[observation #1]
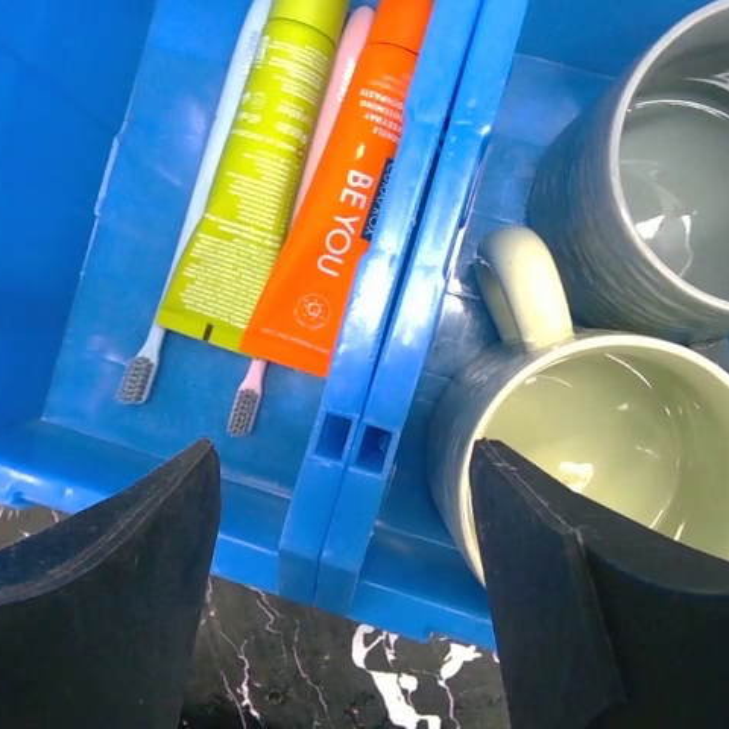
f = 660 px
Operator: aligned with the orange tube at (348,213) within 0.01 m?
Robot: Nope
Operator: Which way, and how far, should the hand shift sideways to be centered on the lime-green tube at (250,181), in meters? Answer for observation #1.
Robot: left 0.031
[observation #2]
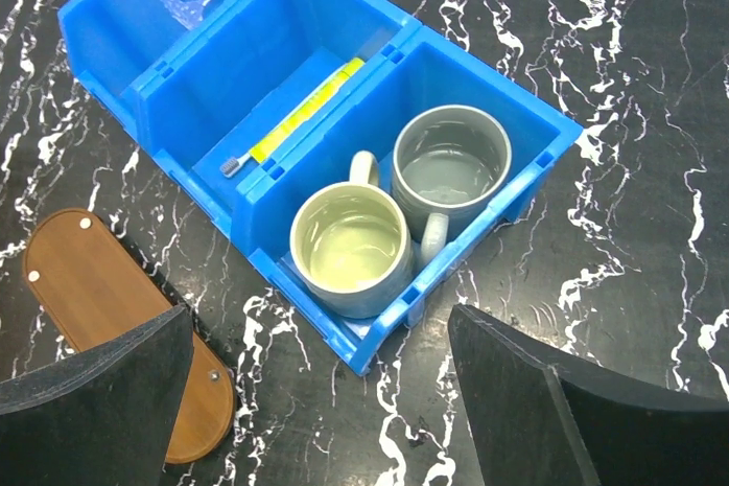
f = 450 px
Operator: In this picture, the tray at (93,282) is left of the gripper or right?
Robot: left
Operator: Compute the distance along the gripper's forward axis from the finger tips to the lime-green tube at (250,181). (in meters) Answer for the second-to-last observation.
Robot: 0.139
